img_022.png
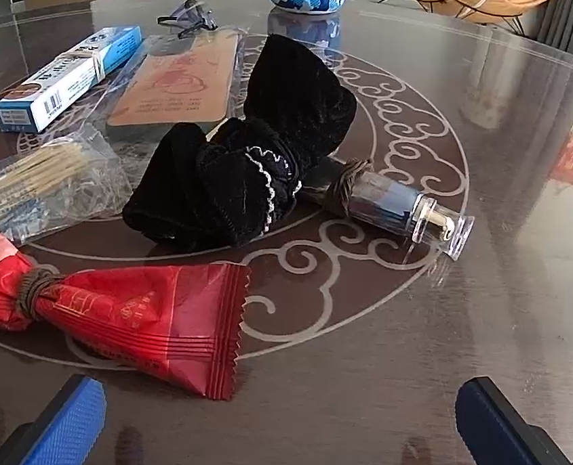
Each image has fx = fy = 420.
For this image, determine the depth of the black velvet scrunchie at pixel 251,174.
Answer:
About 0.147 meters
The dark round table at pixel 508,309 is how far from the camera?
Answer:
About 0.153 meters
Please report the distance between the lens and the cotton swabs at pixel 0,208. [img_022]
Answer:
About 0.154 meters
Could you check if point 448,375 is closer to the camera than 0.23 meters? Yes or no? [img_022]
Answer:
Yes
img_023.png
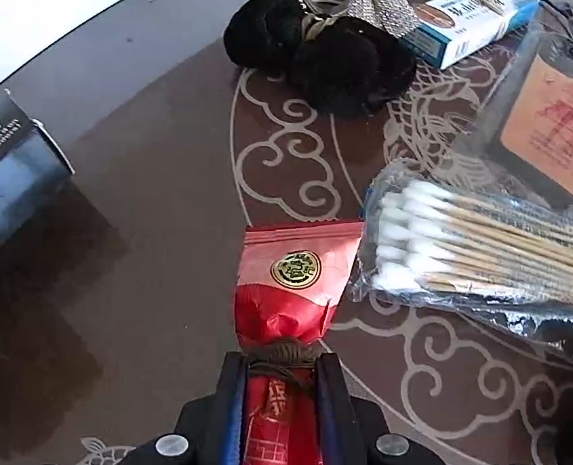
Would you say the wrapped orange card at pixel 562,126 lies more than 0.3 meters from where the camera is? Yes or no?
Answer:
No
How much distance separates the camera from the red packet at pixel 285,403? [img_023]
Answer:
About 0.099 meters
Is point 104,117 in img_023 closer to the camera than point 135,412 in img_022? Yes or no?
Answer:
No
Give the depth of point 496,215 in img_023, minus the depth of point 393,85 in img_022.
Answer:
-0.133 meters
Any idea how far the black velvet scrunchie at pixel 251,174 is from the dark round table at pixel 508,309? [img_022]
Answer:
About 0.116 meters
